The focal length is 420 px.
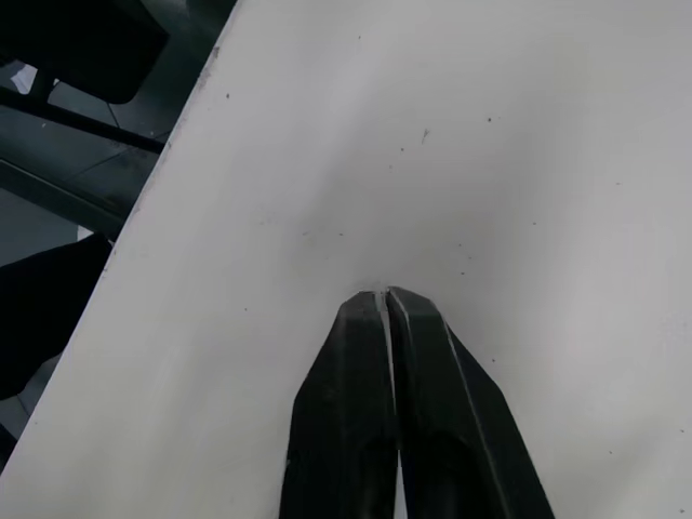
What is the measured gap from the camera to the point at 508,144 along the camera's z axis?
3.93 inches

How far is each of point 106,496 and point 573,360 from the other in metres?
0.138

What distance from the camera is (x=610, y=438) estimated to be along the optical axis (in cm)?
10.6

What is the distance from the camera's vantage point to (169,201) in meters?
0.108

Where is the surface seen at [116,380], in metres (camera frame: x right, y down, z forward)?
(-0.066, 0.034, 0.118)

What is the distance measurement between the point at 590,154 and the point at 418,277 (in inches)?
1.96

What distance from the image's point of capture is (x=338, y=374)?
0.214 feet

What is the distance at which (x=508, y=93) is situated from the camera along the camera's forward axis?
3.88 inches

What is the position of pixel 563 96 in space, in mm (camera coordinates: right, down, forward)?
(50, -38, 98)

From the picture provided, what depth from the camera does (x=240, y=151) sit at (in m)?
0.105

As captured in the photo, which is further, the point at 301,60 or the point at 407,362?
the point at 301,60

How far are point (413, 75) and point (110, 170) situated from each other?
889 mm

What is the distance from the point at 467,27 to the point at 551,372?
3.37 inches

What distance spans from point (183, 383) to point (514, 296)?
0.298 ft

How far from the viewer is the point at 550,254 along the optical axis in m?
0.101

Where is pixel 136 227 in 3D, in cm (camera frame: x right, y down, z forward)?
(-5.5, -0.9, 11.0)

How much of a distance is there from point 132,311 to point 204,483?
0.054m

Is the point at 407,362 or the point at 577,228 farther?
the point at 577,228

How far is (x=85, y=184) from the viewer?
837 mm

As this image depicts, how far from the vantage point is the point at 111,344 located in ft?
0.383
